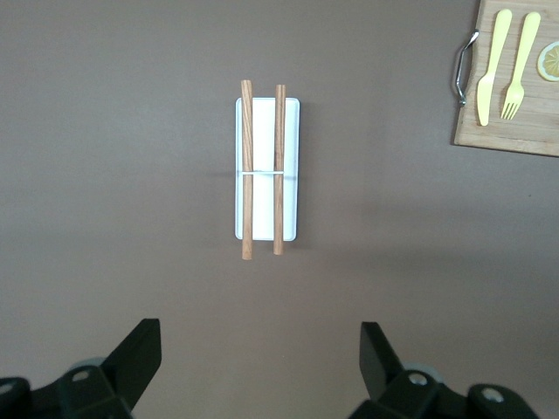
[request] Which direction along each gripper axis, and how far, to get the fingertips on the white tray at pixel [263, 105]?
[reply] left: 2.0 centimeters, then up: 20.1 centimeters, then forward: 39.3 centimeters
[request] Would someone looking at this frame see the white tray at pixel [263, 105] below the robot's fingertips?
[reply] nope
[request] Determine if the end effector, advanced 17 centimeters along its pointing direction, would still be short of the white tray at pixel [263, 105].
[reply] yep
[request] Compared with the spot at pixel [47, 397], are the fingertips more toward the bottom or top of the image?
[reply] top
